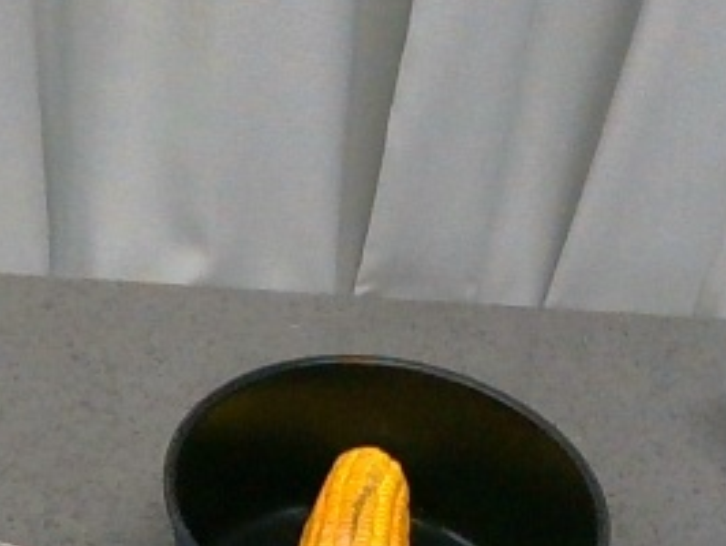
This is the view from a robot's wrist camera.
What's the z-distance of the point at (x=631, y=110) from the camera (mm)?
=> 660
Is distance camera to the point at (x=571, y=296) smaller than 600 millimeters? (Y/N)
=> N
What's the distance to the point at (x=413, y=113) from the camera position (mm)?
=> 646
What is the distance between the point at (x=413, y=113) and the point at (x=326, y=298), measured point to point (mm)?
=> 138
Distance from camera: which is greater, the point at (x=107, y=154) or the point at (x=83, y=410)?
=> point at (x=107, y=154)
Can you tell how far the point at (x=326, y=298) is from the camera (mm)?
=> 713
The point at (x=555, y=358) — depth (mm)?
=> 683
